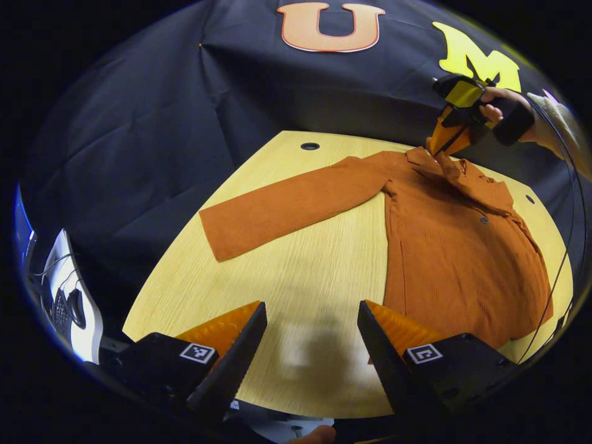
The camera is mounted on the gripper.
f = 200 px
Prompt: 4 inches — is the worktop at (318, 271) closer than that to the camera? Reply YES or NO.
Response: NO.

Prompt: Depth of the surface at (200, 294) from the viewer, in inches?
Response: Roughly 8.8 inches.

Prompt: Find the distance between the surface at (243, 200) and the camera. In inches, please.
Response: Roughly 13.8 inches.

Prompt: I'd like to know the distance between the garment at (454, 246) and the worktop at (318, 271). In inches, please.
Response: Roughly 9.1 inches.

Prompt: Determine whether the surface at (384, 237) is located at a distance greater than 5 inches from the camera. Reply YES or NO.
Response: YES.

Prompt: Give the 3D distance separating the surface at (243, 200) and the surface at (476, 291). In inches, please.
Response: Roughly 16.9 inches.

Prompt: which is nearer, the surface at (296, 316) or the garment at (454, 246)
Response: The surface at (296, 316).

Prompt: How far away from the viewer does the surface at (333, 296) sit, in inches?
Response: Roughly 8.7 inches.

